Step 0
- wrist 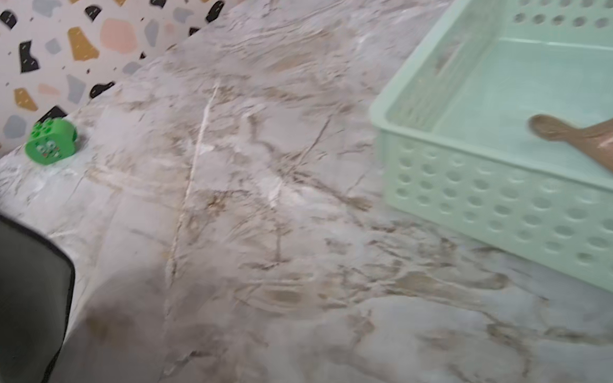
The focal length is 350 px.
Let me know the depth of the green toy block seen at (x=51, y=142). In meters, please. 0.393 m.
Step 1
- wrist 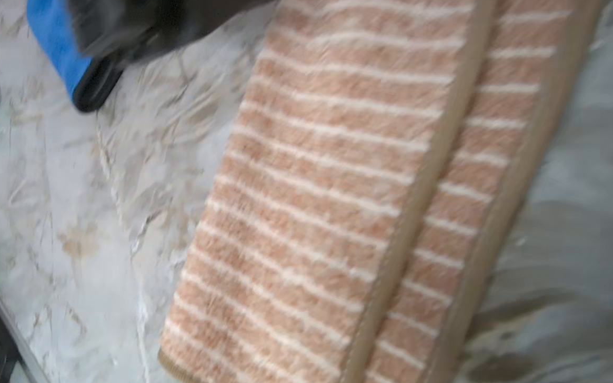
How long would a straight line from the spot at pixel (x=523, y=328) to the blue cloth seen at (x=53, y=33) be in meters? 0.381 m.
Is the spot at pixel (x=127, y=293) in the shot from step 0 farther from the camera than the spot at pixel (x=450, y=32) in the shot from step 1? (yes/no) Yes.
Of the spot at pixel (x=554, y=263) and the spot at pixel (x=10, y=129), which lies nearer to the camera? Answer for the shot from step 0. The spot at pixel (x=554, y=263).
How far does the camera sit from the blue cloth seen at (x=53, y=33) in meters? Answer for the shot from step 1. 0.288 m.
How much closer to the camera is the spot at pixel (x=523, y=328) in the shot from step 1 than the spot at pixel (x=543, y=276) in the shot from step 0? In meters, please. 0.117 m.
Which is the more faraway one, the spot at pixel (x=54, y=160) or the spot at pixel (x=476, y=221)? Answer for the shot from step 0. The spot at pixel (x=54, y=160).
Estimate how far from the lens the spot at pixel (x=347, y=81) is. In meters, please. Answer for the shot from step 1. 0.191 m.
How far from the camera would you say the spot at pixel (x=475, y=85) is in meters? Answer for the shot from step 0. 0.384 m.
